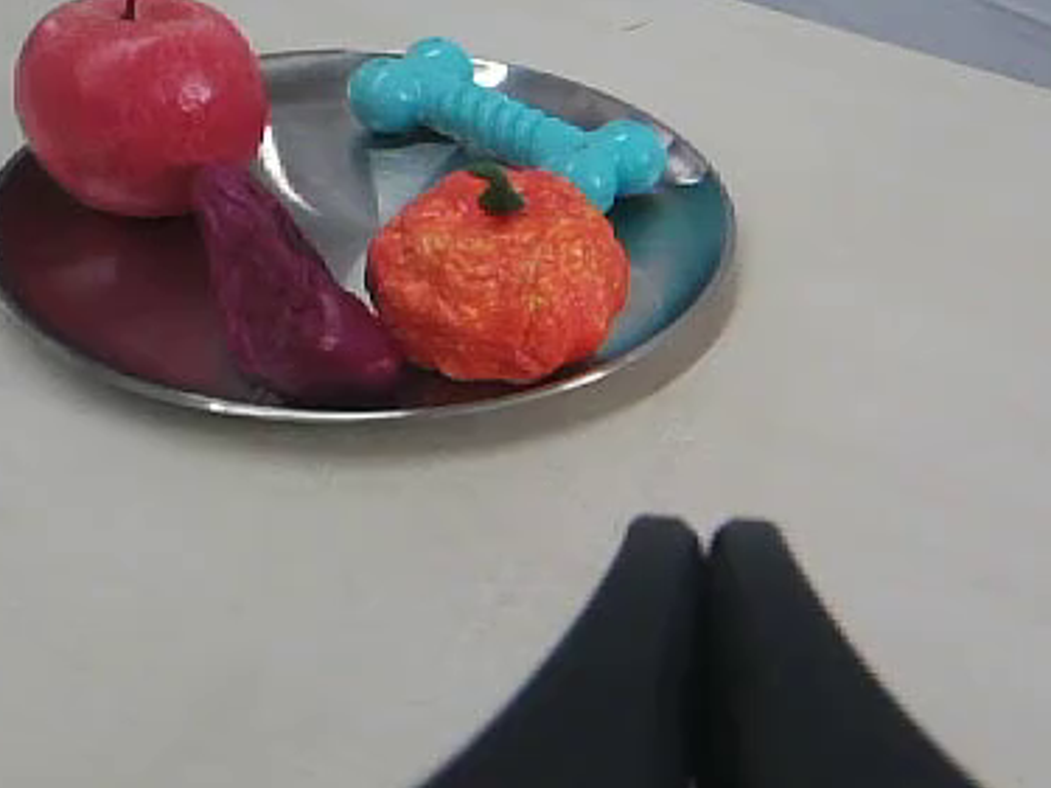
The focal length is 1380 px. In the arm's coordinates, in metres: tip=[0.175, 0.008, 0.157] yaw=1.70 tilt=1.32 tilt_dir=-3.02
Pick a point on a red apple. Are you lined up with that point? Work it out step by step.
Red apple: at (135, 88)
Going straight down, the gripper lands: below the image
Error right in the image ≈ -0.171 m
Error up in the image ≈ 0.338 m
Image right, in the arm's axes = (cos(yaw), sin(yaw)) = (cos(1.70), sin(1.70)) = (-0.129, 0.992)
Image up, in the arm's axes = (-sin(yaw), cos(yaw)) = (-0.992, -0.129)
Move = error right * image right + error up * image up = -0.171 * (-0.129, 0.992) + 0.338 * (-0.992, -0.129) = (-0.313, -0.213) m
Goal = tip + move = (0.175, 0.008) + (-0.313, -0.213) = (-0.138, -0.205) m
Distance to move = sqrt((-0.313)^2 + (-0.213)^2) = 0.379 m
Lined up (within 0.02 m)? 0.379 >= 0.02, so no
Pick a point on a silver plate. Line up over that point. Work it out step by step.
Silver plate: at (110, 287)
Going straight down, the gripper lands: below the image
Error right in the image ≈ -0.174 m
Error up in the image ≈ 0.296 m
Image right, in the arm's axes = (cos(yaw), sin(yaw)) = (cos(1.70), sin(1.70)) = (-0.129, 0.992)
Image up, in the arm's axes = (-sin(yaw), cos(yaw)) = (-0.992, -0.129)
Move = error right * image right + error up * image up = -0.174 * (-0.129, 0.992) + 0.296 * (-0.992, -0.129) = (-0.271, -0.211) m
Goal = tip + move = (0.175, 0.008) + (-0.271, -0.211) = (-0.096, -0.203) m
Distance to move = sqrt((-0.271)^2 + (-0.211)^2) = 0.343 m
Lined up to begin with (within 0.02 m)? 0.343 >= 0.02, so no
